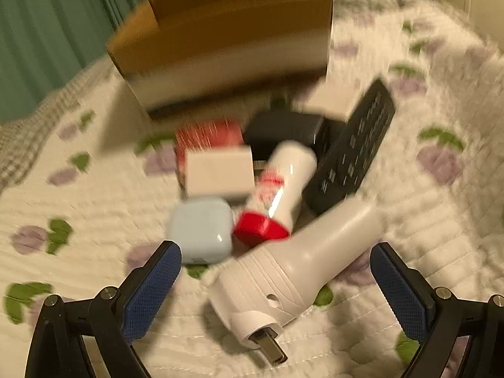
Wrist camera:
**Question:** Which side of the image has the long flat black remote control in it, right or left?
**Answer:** Right.

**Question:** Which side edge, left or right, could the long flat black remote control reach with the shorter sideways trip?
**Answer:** Right.

